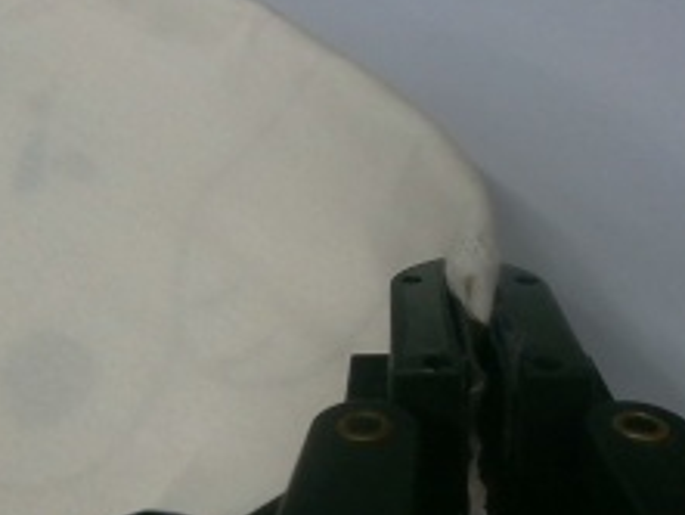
How far does the camera sit from the spot at pixel (578,144)?
Options: 0.16 metres | 0.10 metres
Answer: 0.16 metres
I'd like the distance from the camera to the spot at pixel (119,485).
Options: 0.18 metres | 0.27 metres | 0.12 metres
Answer: 0.12 metres
The spot at pixel (525,466) — depth?
Options: 0.08 metres | 0.21 metres | 0.12 metres
Answer: 0.08 metres
distance from the spot at pixel (7,262) to the spot at pixel (292,296)?
Options: 0.07 metres | 0.26 metres | 0.48 metres | 0.14 metres
Answer: 0.07 metres
What's the distance from my viewpoint to the spot at pixel (292,296)?
Options: 0.08 metres | 0.14 metres
Answer: 0.14 metres
Length of the straight line joining the spot at pixel (119,485) and the spot at pixel (556,438)?
Options: 0.15 metres | 0.08 metres
Answer: 0.08 metres
